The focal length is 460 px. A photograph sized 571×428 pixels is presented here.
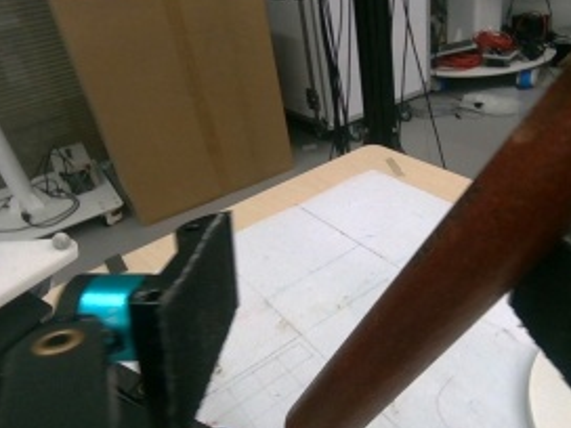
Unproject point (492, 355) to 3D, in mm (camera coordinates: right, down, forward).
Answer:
(166, 114, 350)

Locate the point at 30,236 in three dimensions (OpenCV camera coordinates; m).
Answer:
(-1.018, 0.090, 1.924)

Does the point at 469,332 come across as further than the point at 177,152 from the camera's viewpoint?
No

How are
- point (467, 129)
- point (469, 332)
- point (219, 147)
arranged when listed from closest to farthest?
point (469, 332)
point (219, 147)
point (467, 129)

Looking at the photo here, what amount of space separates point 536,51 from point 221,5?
6.640 feet

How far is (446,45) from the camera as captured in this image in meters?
2.815

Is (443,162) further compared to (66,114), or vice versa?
(66,114)

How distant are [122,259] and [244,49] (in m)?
1.477

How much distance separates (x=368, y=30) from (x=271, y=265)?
1072 mm

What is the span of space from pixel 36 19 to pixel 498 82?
8.274 ft

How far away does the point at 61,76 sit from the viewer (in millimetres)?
2275

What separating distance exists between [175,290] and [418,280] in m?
0.045

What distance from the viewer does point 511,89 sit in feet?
8.657

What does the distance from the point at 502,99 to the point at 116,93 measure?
2.003 meters

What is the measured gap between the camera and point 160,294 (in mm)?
70

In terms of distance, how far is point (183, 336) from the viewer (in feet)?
0.240

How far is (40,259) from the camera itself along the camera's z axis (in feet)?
0.536

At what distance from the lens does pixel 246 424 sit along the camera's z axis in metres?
0.344

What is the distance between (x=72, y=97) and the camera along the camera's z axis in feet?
7.645

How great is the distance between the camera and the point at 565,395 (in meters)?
0.296

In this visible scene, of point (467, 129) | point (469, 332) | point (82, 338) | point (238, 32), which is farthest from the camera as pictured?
point (467, 129)

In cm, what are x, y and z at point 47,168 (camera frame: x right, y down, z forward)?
(-117.7, -22.3, 238.4)

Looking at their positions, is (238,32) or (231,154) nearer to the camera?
(238,32)
